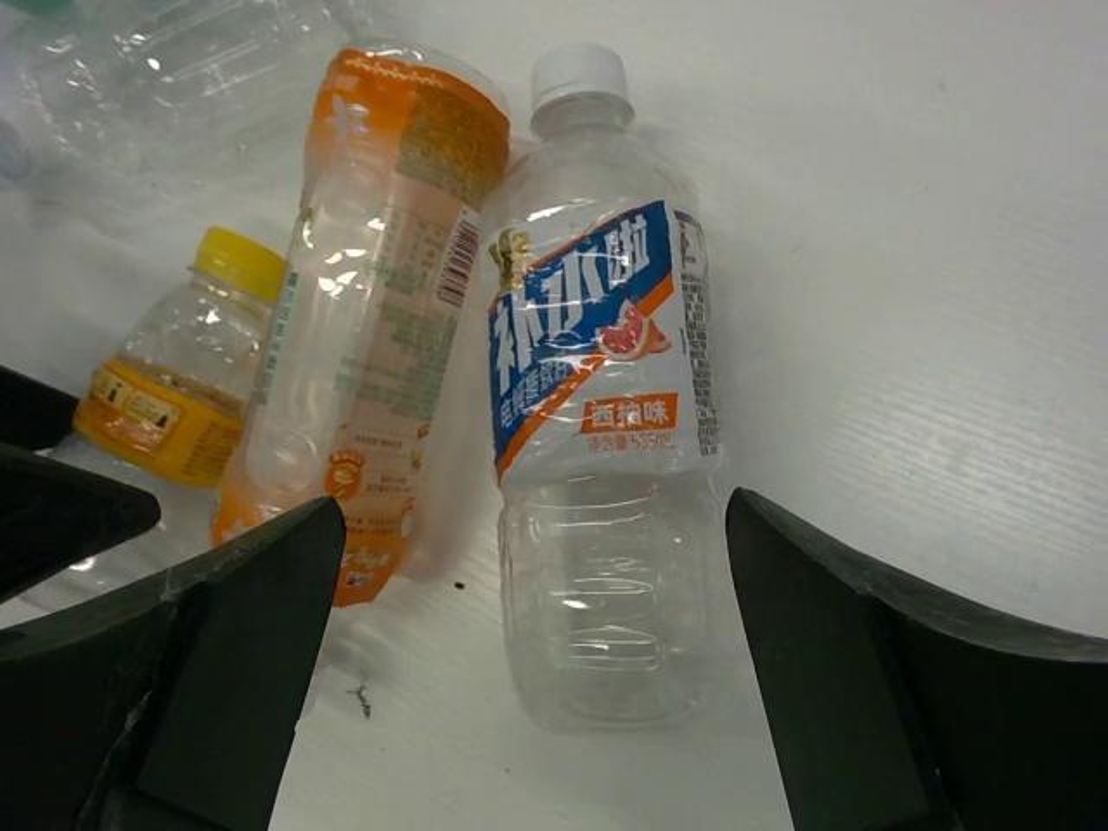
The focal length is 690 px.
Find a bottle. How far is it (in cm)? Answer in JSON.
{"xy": [606, 440], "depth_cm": 17.7}
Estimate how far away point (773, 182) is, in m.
0.230
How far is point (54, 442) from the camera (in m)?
0.282
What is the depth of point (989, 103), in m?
0.214
